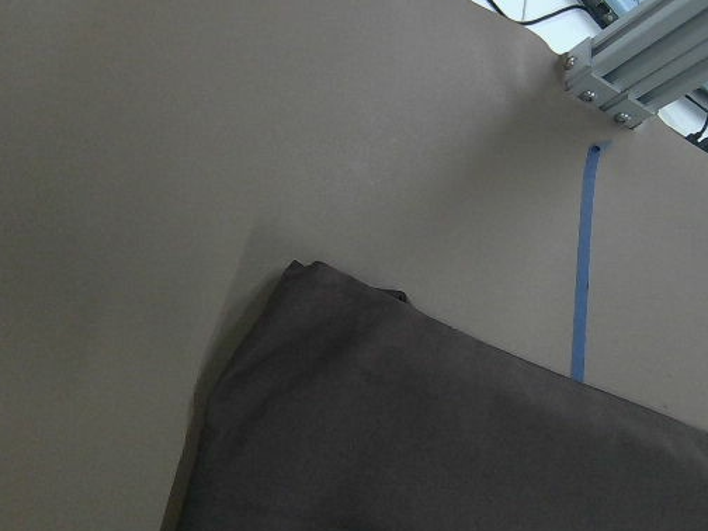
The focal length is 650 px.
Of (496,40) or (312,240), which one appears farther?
(496,40)

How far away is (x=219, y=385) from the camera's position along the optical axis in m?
0.27

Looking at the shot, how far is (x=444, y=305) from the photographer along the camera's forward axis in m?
0.34

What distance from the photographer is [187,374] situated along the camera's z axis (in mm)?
270

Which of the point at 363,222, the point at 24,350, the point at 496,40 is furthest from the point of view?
the point at 496,40

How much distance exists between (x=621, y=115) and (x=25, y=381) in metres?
0.39

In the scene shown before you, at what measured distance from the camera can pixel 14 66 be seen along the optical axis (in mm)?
273

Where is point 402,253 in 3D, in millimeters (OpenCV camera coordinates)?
(25, -6, 338)

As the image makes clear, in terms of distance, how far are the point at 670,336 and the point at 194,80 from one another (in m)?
0.33

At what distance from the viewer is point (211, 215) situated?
295mm

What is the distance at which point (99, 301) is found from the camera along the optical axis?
0.861ft

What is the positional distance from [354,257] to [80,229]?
12.5 centimetres

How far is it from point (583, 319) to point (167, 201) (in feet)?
0.81

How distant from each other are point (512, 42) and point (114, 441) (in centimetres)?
33.6

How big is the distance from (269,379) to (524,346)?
0.495 ft

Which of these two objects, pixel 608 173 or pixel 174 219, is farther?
pixel 608 173

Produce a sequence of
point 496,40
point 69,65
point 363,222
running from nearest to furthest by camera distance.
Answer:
point 69,65
point 363,222
point 496,40

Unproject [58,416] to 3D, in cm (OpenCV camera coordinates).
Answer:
(-10.9, 5.5, 24.4)

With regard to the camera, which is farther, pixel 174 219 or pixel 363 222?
pixel 363 222

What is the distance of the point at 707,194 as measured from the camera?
19.17 inches

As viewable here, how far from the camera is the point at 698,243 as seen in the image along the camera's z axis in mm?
463

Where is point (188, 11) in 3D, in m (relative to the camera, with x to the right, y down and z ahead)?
(-0.081, -0.124, 0.319)

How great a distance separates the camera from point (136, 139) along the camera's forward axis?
289mm
